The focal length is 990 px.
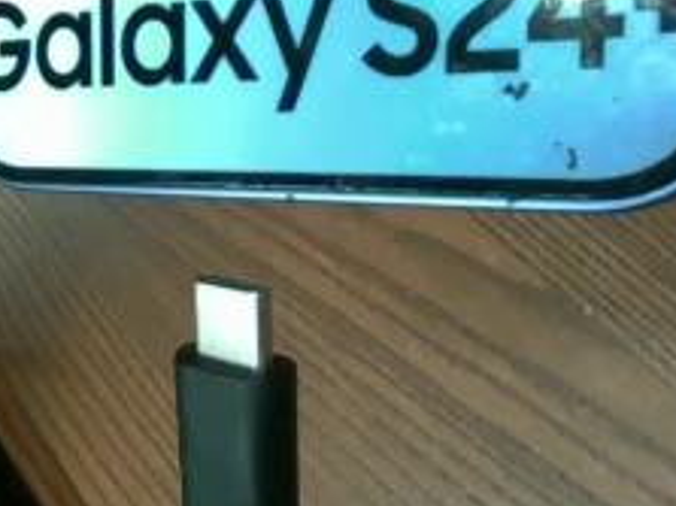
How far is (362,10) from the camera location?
7.5 cm

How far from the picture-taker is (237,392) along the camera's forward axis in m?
0.09

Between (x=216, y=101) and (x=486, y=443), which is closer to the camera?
(x=216, y=101)

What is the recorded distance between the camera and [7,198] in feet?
1.41

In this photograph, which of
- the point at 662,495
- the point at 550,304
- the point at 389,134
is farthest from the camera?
the point at 550,304

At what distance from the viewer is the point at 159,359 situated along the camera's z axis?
36.7 cm

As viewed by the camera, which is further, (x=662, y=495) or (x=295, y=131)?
(x=662, y=495)

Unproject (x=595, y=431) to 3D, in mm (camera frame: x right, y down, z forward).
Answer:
(69, 48, 272)

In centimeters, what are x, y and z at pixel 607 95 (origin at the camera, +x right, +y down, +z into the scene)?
(1.8, -1.1, 6.8)

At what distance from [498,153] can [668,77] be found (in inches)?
0.48

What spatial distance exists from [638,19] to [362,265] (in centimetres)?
25.5

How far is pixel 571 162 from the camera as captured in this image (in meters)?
0.07

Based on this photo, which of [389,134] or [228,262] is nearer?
[389,134]

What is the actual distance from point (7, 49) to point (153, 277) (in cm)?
28.4

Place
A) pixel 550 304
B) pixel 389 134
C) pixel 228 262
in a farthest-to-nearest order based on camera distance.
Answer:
pixel 228 262 → pixel 550 304 → pixel 389 134

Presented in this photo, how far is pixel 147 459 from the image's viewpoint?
14.37 inches

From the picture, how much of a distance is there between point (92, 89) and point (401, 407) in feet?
0.76

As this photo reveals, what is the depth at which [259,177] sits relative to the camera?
0.08m

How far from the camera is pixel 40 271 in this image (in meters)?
0.41

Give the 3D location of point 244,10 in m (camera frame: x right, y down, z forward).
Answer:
(-0.008, -0.020, 0.080)

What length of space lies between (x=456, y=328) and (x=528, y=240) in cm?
3.4

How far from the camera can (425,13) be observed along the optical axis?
0.07 meters

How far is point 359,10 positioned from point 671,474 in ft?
0.71
